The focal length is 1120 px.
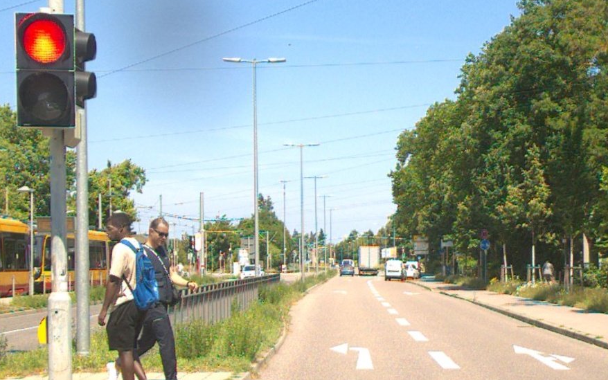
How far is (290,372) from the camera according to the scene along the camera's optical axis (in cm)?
1555

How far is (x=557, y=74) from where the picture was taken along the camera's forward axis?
192ft

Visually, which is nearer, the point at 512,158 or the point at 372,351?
the point at 372,351

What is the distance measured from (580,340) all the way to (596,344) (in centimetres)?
94

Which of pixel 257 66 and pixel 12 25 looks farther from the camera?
pixel 257 66

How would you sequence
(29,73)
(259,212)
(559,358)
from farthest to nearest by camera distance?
(259,212)
(559,358)
(29,73)

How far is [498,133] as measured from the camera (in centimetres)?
5980

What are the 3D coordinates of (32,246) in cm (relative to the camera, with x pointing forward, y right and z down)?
(5165, -1228, 247)

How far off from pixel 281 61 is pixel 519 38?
82.8ft

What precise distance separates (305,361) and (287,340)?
189 inches

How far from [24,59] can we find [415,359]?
1109 centimetres

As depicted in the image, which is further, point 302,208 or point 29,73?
point 302,208

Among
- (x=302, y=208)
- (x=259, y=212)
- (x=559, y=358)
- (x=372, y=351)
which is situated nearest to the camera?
(x=559, y=358)

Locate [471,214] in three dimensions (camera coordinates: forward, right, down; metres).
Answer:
(70.04, 10.53, 1.43)

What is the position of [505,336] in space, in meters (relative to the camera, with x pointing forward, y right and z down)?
(23.01, 4.21, 2.92)

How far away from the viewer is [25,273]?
49.7 metres

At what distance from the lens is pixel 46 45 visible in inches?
304

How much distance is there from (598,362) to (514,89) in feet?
148

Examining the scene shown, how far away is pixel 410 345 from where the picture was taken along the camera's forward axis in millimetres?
20427

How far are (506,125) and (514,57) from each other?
15.0 feet

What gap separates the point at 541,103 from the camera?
58392 mm

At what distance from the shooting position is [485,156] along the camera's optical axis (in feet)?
241

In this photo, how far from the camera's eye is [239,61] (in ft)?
139
